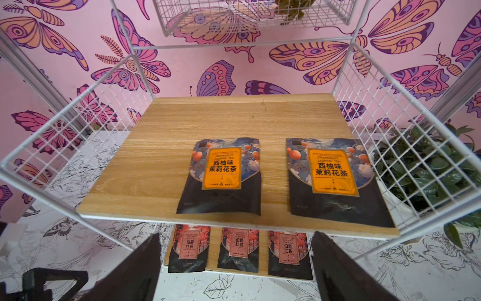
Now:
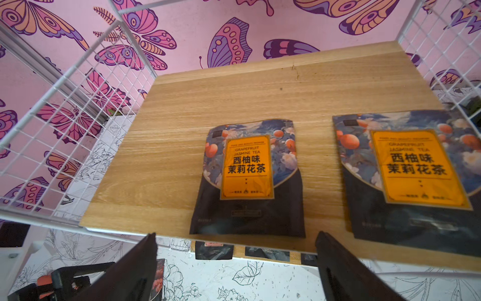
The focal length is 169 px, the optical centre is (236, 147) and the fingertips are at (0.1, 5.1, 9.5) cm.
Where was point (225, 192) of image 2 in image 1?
[206, 184]
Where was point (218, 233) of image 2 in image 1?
[198, 212]
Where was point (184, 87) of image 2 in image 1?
[178, 108]
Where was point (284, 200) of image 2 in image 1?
[247, 190]
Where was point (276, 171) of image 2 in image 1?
[244, 171]
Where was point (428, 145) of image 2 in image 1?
[340, 159]
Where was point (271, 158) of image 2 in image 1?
[241, 163]
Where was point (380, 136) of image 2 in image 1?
[313, 152]
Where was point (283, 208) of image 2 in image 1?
[246, 195]
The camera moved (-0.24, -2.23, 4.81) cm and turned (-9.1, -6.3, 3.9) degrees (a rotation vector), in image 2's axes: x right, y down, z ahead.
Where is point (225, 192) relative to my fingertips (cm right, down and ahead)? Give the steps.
Match in image 1: (206, 184)
Lens distortion: small
Corrected for the turn = (206, 184) rotated by (9.1, 6.3, -3.9) degrees = (227, 158)
Disparity in y = 158 - 192 = -34 px
Pixels from centre = 158 - 147 = 11 px
Depth = (focal length · move down - pixels from centre · move ahead) / disparity = (169 · (-2.23) - 11 · 4.81) / (-34) = (-376.87 - 52.91) / (-34) = -429.78 / (-34) = 12.6 cm
Right of the camera ≈ -0.8 cm
Down from the camera ≈ 3.1 cm
From the fingertips = (right, down, depth) - fingertips = (-0.8, 3.1, 12.6) - (0.1, 5.1, 9.5) = (-0.9, -2.0, 3.1) cm
Is that point where the fingertips would close? no
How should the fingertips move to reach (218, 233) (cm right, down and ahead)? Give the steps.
Match in image 1: (198, 212)
Lens distortion: small
Corrected for the turn = (198, 212) rotated by (9.1, 6.3, -3.9) degrees = (222, 184)
Disparity in y = 184 - 233 = -49 px
Pixels from centre = 184 - 147 = 37 px
Depth = (focal length · move down - pixels from centre · move ahead) / disparity = (169 · (-2.23) - 37 · 4.81) / (-49) = (-376.87 - 177.97) / (-49) = -554.84 / (-49) = 11.3 cm
Right of the camera ≈ -1.2 cm
Down from the camera ≈ 5.4 cm
From the fingertips = (right, down, depth) - fingertips = (-1.2, 5.4, 11.3) - (0.1, 5.1, 9.5) = (-1.3, 0.3, 1.8) cm
Is that point where the fingertips would close? maybe
